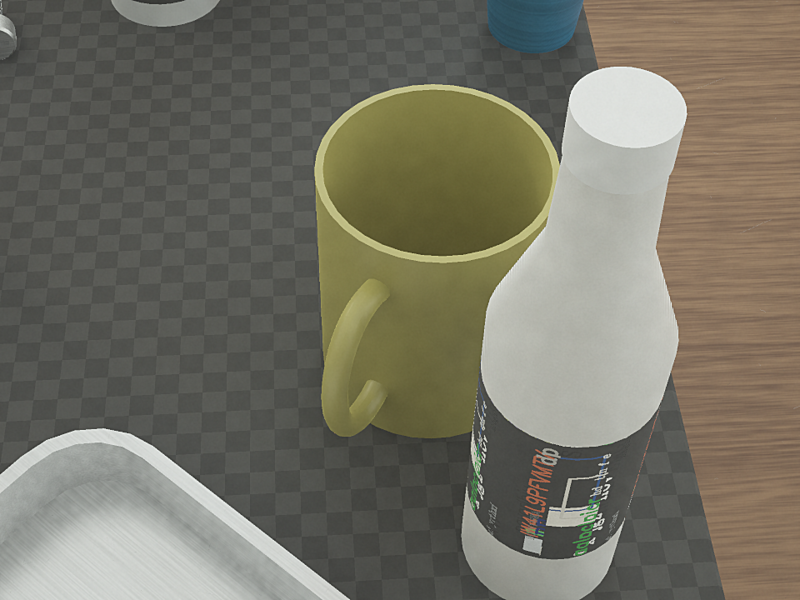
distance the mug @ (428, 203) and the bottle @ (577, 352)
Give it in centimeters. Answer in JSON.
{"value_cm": 19.3}
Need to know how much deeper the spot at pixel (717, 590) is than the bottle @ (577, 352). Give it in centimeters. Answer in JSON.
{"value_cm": 12.4}
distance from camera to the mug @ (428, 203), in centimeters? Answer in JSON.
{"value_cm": 56.1}
